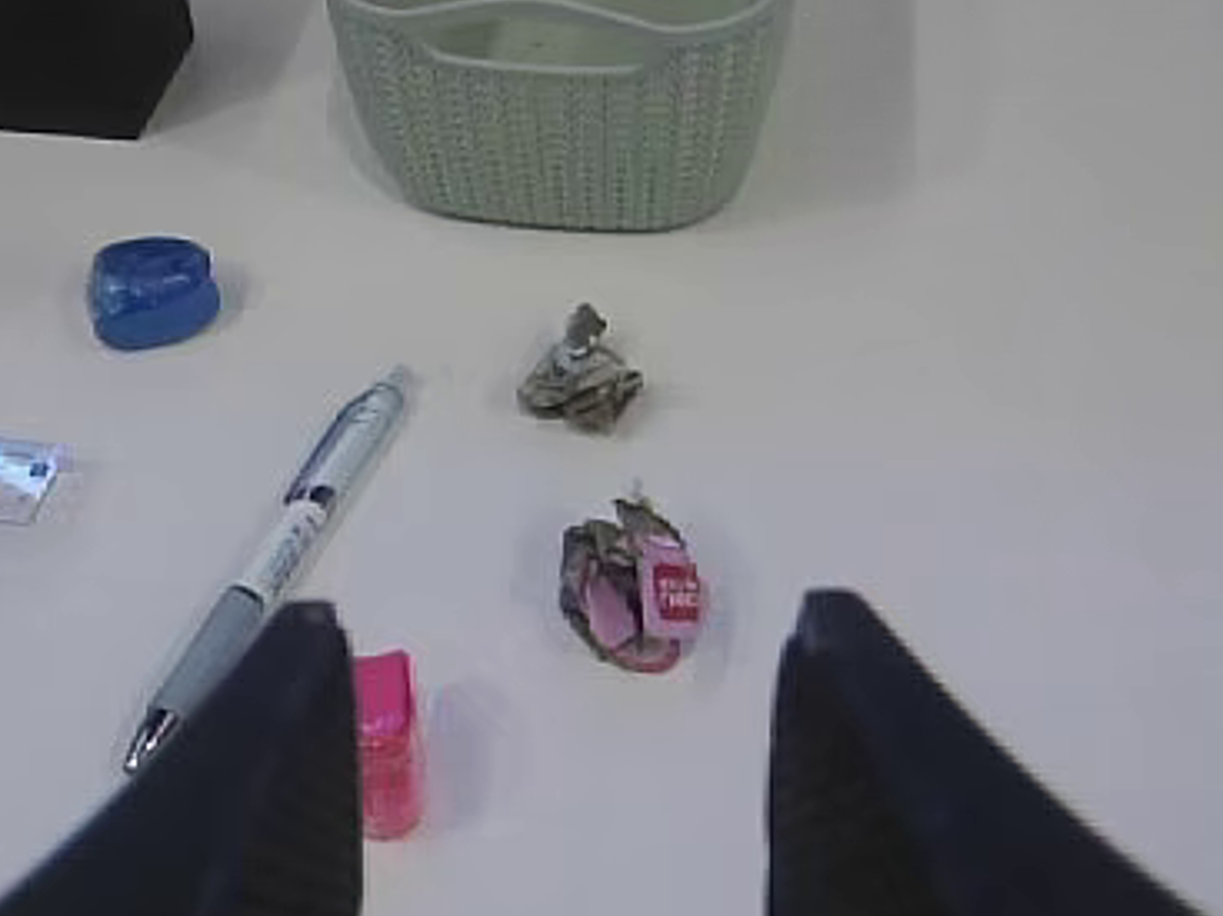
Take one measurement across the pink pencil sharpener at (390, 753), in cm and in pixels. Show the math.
Actual size ≈ 4.4 cm
Opposite edges: (383, 655), (396, 838)
Size in pixels = sqrt((396 - 383)^2 + (838 - 655)^2) = 183 px
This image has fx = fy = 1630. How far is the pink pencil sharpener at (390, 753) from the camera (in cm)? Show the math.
Depth = focal length * actual size / size in pixels = 1630 * 4.4 / 183 = 39.2 cm
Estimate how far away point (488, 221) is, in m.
0.566
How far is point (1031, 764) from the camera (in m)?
0.406
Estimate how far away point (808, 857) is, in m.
0.106
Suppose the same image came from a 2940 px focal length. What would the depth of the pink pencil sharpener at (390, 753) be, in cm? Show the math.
Depth = focal length * actual size / size in pixels = 2940 * 4.4 / 183 = 70.7 cm
